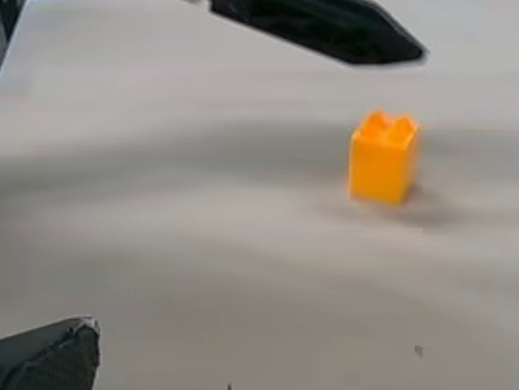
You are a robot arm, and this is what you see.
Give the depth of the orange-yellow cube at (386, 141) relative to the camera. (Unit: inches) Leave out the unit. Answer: 16
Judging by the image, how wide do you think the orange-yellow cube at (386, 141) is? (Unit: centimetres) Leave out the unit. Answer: 3
